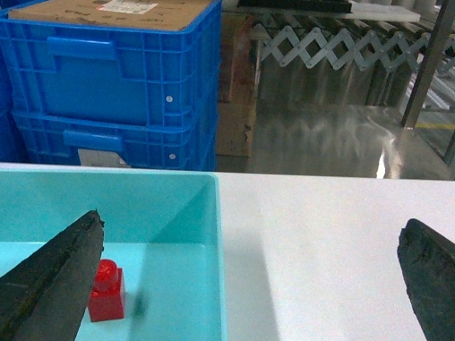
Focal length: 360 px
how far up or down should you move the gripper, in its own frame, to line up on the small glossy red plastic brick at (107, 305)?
down: 0.225 meters
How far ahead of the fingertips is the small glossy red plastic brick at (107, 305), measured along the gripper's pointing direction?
0.135 meters
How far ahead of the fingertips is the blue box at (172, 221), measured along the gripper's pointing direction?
0.236 meters
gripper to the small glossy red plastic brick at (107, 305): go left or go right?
left
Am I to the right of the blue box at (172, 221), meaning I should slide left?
yes
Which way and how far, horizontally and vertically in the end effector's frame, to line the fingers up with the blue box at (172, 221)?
left: 0.064 meters and down: 0.212 meters
